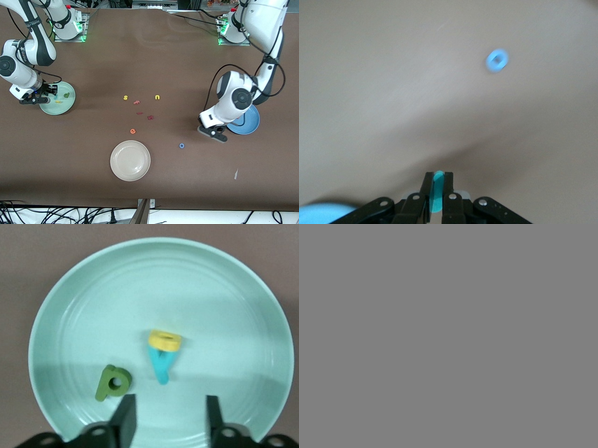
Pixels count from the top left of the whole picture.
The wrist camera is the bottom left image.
Operator: in gripper frame, up/down to the green plate at pixel (70,327), in centimetres?
Robot: up 4.4 centimetres
Operator: Find the left/right offset of the green plate at pixel (70,327) relative to the tips of the gripper. Answer in centimetres.
Robot: left 8.0 centimetres
Operator: Given the gripper's current pointing direction, how far ahead of the fingertips is the green plate at pixel (70,327), in centimetres?
Robot: roughly 4.9 centimetres
